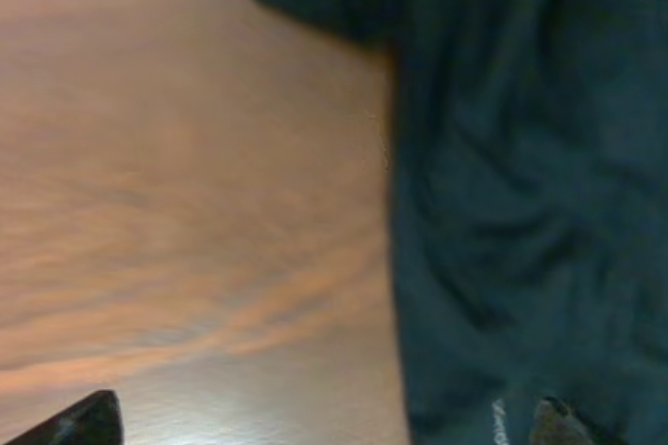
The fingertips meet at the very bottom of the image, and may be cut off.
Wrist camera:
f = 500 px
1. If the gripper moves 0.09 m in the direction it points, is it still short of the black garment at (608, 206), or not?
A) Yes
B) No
A)
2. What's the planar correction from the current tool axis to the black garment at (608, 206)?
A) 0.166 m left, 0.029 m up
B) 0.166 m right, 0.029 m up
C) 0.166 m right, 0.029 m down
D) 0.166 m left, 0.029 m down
C)
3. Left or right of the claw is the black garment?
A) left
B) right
B)
